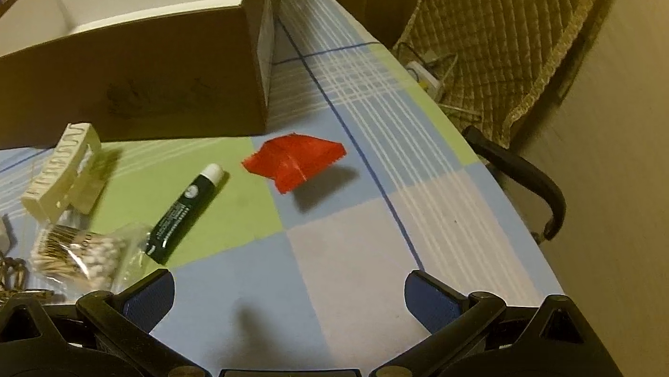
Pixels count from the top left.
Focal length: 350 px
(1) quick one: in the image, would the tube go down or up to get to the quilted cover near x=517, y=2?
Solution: up
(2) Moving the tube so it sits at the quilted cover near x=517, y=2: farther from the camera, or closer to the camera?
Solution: farther
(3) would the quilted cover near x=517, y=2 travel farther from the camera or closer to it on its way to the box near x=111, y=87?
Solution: closer
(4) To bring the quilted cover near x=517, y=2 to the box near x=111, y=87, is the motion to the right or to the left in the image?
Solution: left
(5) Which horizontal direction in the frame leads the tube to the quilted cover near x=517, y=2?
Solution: right
